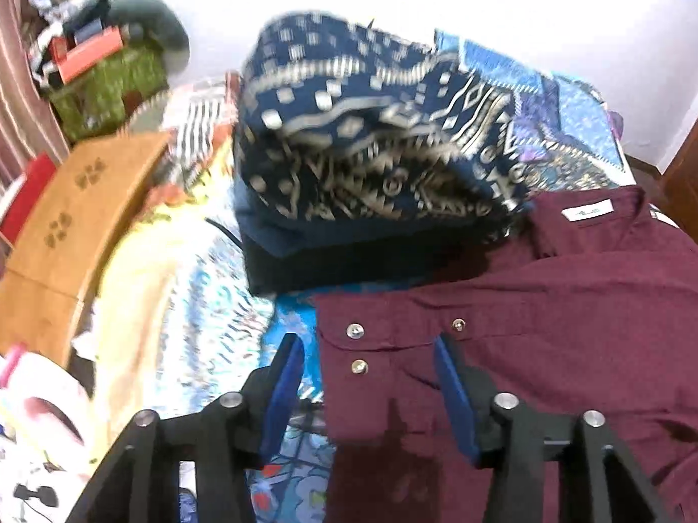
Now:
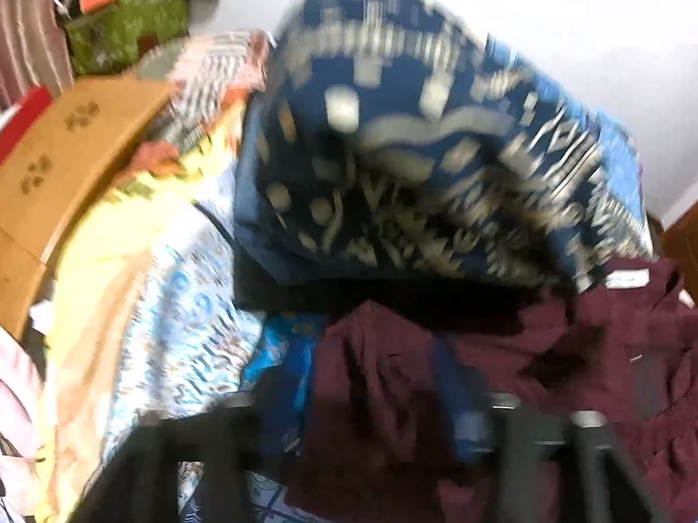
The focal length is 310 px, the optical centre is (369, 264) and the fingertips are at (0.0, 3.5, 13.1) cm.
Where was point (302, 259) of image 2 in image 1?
[288, 232]
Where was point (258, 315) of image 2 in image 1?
[270, 296]
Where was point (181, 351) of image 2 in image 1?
[210, 332]
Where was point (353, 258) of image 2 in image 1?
[317, 217]
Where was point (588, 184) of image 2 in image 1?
[496, 125]
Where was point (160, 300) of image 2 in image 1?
[189, 292]
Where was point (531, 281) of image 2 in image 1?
[461, 211]
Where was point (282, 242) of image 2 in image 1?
[269, 219]
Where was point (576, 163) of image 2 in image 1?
[486, 112]
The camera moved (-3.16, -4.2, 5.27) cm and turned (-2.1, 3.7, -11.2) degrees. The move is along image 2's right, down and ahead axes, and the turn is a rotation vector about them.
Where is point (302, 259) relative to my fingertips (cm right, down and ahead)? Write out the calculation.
In image 1: (288, 232)
Lens distortion: small
Without the rotation = (288, 232) rotated by (2.1, -3.7, 11.2) degrees = (275, 202)
Disparity in y = 202 - 259 = -57 px
Pixels from centre = 202 - 264 = -62 px
Depth = (focal length * move down - pixels from centre * move ahead) / disparity = (310 * (-4.2) - (-62) * 5.27) / (-57) = (-1302 - (-326.74)) / (-57) = -975.26 / (-57) = 17.1 cm
Right of the camera = (x - centre x) * depth / focal length = (302 - 369) * 17.1 / 310 = -3.7 cm
Down from the camera = (y - centre y) * depth / focal length = (259 - 264) * 17.1 / 310 = -0.3 cm
Offset = (right, down, depth) - fingertips = (-3.7, -0.3, 17.1) - (0.0, 3.5, 13.1) = (-3.7, -3.8, 4.0) cm
Between the fingers? no
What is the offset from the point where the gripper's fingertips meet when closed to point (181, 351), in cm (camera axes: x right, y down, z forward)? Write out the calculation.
In image 1: (210, 332)
Lens distortion: too large to triangulate
Estimated depth ≈ 18.9 cm
Right of the camera ≈ -13.7 cm
Down from the camera ≈ 6.4 cm
Offset = (right, down, depth) - fingertips = (-13.7, 6.4, 18.9) - (0.0, 3.5, 13.1) = (-13.7, 2.9, 5.8) cm
Between the fingers? no
